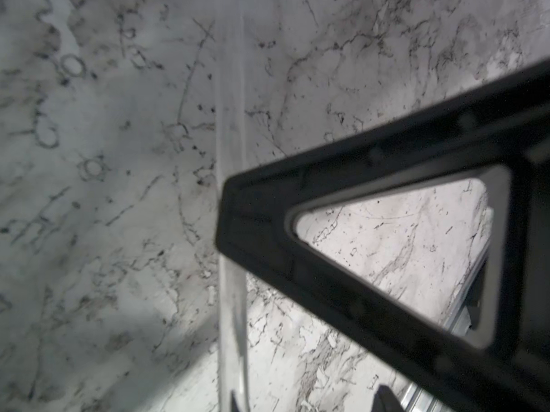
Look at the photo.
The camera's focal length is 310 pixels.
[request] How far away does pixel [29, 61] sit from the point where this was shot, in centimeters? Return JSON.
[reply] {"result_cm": 9.1}
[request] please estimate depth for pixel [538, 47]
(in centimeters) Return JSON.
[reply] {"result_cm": 32.6}
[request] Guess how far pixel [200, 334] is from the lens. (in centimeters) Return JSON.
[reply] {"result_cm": 11.7}
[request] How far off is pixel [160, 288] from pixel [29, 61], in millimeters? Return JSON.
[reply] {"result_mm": 69}
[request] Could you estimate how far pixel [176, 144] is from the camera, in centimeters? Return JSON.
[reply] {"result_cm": 11.2}
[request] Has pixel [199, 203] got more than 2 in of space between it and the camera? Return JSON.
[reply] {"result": true}
